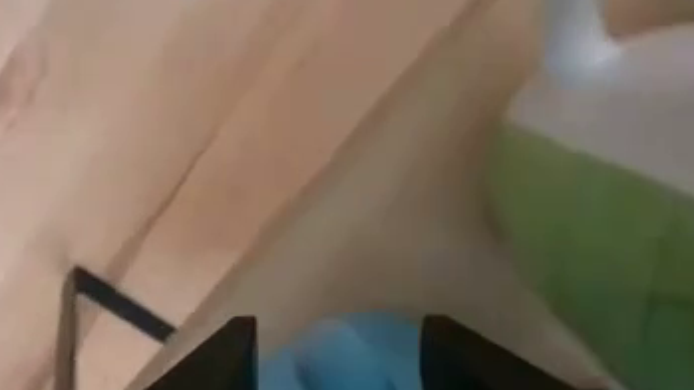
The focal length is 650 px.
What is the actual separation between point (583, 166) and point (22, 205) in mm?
242

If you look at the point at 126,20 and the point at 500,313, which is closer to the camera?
the point at 500,313

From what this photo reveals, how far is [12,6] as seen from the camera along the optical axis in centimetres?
25.4

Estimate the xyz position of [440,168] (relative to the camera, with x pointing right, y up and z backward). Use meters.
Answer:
(0.025, 0.007, -0.180)

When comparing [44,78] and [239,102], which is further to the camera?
[239,102]

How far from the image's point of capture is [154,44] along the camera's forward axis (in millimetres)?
279

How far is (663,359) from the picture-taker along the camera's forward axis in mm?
114

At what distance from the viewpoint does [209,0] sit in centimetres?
28.3

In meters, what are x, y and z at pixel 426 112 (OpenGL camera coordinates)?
(0.020, 0.022, -0.174)

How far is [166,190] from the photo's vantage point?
300mm

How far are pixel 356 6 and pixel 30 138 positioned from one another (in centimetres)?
16.0

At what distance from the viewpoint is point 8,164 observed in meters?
0.27

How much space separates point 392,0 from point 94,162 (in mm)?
159

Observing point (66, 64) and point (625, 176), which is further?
point (66, 64)

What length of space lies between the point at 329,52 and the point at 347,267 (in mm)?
156

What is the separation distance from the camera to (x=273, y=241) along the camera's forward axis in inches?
6.84

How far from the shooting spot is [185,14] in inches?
11.04

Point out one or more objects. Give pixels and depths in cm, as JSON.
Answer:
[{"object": "green mug", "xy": [689, 245], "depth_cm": 10.7}]
